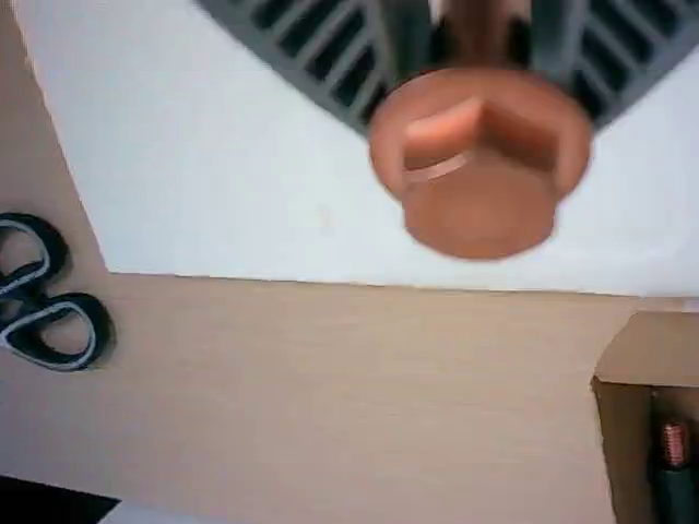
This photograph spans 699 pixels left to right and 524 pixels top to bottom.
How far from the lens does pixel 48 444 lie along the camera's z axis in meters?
0.247

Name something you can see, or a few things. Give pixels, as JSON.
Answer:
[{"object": "copper bolt", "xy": [478, 165]}]

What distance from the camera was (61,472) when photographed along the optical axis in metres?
0.250

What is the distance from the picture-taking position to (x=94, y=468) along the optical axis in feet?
0.825
